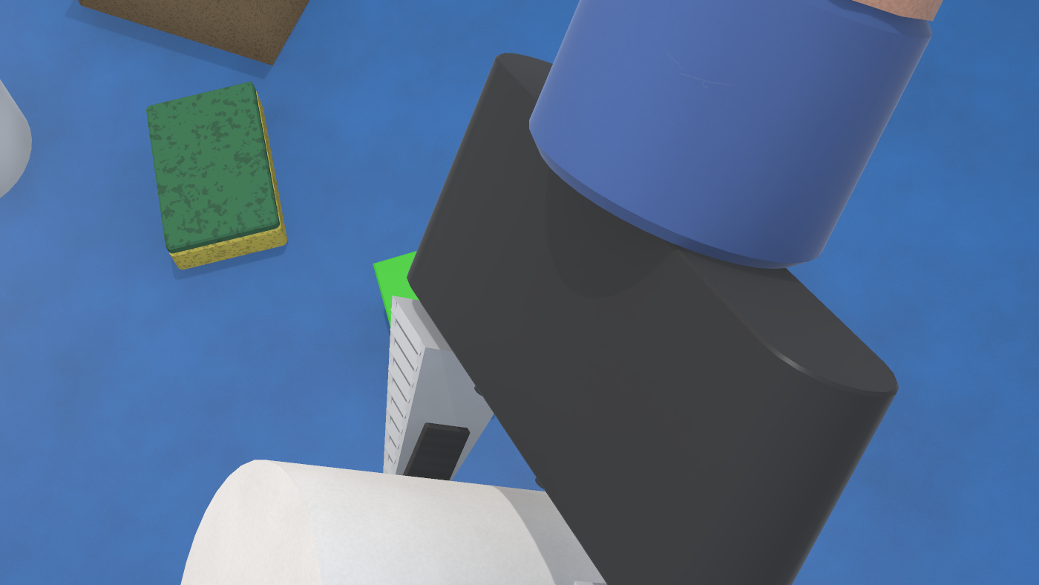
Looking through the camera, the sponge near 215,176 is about 83.9 cm away.
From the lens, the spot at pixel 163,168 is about 84.4 cm away.
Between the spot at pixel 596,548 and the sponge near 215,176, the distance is 56.8 cm.
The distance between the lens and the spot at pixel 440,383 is 38.5 cm.
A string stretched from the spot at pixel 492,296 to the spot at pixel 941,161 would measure 53.1 cm.
